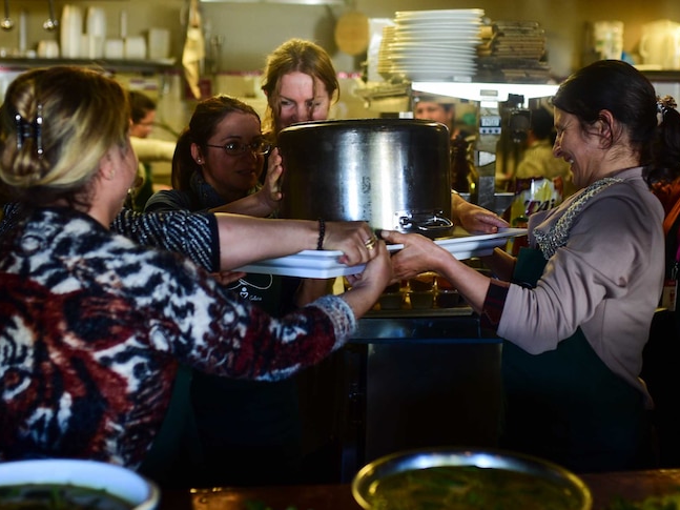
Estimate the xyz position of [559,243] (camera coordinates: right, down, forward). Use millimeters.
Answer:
(582, -31, 2433)

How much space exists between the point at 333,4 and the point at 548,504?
6.62 meters

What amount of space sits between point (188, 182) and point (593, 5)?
5.64 m

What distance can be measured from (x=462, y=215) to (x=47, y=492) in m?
1.70

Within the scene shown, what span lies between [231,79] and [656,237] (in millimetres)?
5650

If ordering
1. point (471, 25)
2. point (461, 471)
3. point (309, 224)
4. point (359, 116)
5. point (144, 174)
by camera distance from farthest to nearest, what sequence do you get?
point (359, 116), point (144, 174), point (471, 25), point (309, 224), point (461, 471)

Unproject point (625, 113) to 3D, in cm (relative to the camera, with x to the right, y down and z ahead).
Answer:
(74, -37, 237)

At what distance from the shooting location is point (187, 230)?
2.17 m

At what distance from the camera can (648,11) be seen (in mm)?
7719

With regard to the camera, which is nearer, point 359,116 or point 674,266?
point 674,266

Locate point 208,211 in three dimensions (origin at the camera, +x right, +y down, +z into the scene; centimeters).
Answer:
(-36, -12, 254)

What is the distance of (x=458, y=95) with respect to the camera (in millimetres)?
4187

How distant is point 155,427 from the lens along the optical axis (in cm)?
181

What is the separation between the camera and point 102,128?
175cm

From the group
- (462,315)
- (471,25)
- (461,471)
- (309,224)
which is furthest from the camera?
(471,25)

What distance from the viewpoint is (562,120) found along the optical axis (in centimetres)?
246

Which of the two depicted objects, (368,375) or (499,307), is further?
(368,375)

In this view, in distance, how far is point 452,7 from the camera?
7.62 meters

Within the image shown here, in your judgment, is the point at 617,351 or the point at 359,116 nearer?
the point at 617,351

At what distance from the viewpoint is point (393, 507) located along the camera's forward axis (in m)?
1.49

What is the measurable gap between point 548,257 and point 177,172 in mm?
1282

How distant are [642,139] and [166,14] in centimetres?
586

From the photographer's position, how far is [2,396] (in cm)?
171
